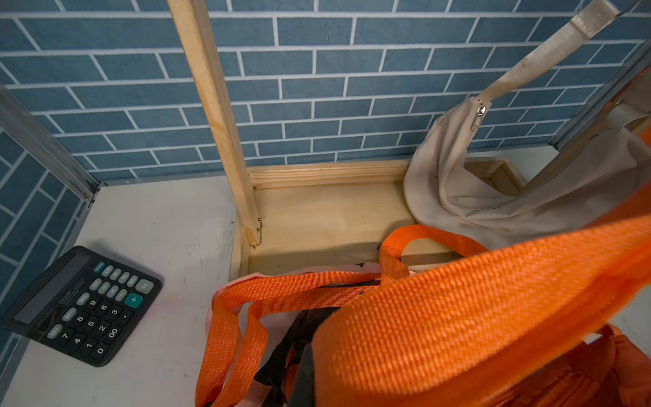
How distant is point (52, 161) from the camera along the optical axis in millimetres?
421

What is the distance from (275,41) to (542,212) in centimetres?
46.1

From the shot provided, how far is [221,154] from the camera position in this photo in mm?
258

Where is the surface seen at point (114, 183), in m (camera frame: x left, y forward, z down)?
(0.441, 0.494, -0.069)

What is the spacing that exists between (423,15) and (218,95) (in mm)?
364

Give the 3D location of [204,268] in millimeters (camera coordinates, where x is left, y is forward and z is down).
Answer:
(188, 379, 78)

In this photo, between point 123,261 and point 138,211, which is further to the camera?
point 138,211

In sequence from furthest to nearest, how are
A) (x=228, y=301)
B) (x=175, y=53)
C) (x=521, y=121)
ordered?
(x=521, y=121)
(x=175, y=53)
(x=228, y=301)

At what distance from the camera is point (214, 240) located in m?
0.408

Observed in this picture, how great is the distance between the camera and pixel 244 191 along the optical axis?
31.1 cm

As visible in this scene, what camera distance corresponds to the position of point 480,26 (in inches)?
15.52

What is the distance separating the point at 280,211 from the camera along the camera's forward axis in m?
0.435

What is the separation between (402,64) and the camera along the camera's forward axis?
1.374 ft

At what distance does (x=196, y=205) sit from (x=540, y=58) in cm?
55.6

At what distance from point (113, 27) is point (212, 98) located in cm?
26.4

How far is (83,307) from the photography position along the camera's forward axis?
0.318 m

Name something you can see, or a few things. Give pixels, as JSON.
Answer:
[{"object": "strap", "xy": [457, 298]}]

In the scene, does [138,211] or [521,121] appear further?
[521,121]
